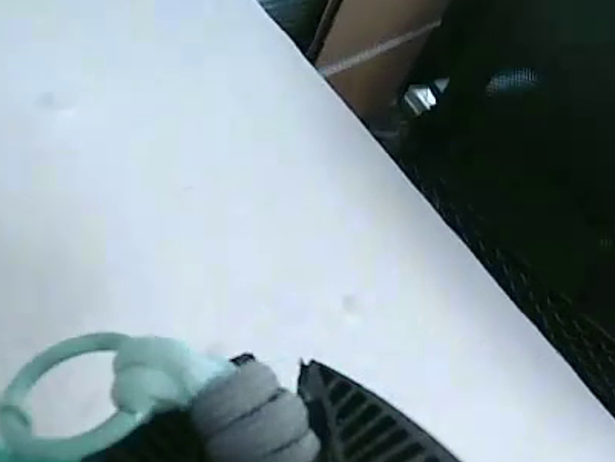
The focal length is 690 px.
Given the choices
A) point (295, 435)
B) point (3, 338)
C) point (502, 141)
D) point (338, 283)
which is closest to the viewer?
point (295, 435)

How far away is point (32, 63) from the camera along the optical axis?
43.2 cm

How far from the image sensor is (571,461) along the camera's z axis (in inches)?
17.32

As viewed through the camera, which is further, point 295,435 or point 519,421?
point 519,421

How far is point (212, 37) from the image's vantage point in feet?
1.691

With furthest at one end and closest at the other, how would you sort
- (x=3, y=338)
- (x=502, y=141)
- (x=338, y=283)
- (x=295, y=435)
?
(x=502, y=141)
(x=338, y=283)
(x=3, y=338)
(x=295, y=435)

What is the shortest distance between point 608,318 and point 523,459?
0.249 meters

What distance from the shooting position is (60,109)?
16.61 inches

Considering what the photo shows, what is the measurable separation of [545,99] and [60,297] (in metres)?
0.383

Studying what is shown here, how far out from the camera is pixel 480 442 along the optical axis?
1.373ft

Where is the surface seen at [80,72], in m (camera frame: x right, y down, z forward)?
(-0.143, -0.099, 0.444)

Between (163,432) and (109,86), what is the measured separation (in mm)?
376

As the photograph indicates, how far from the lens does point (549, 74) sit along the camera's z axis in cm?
52.1

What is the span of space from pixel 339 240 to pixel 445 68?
0.768 feet

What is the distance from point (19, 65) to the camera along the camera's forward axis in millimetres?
426

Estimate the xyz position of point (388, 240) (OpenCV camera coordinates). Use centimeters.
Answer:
(5.7, 0.6, 47.9)

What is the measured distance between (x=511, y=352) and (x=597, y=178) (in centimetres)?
16.8

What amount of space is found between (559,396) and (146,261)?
29.0 centimetres

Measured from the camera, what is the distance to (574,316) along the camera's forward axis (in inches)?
24.75

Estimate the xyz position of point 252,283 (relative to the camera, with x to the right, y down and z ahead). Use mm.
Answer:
(-33, 31, 411)

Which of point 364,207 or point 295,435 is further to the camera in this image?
point 364,207

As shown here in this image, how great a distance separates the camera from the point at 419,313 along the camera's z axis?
45.4 centimetres
